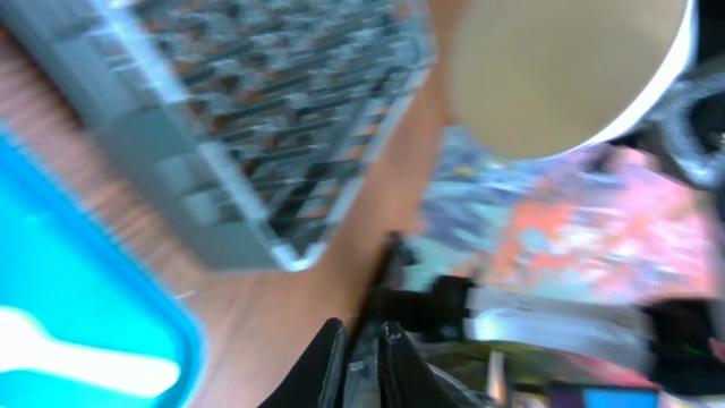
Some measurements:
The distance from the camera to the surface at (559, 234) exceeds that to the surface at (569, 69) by 83.3 centimeters.
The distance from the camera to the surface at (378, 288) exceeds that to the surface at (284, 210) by 19.4 centimeters.
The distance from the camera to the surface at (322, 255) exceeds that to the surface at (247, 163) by 11.3 centimeters.
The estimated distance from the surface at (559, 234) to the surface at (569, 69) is 95.6 centimeters.
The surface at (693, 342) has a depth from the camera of 38.3 centimeters.
